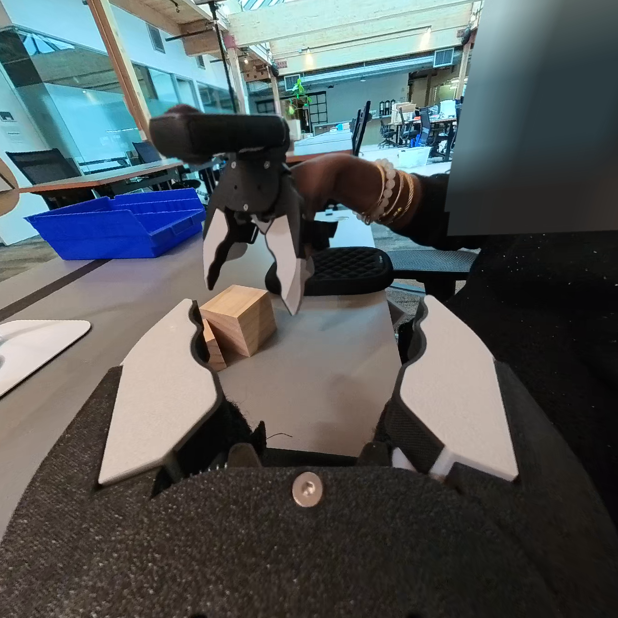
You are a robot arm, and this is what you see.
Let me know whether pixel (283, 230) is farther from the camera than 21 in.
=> no
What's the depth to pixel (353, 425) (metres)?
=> 0.191
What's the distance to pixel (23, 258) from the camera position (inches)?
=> 122.5
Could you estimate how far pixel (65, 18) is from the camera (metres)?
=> 3.926
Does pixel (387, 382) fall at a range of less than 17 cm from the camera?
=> no
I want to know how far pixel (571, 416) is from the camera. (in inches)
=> 6.8
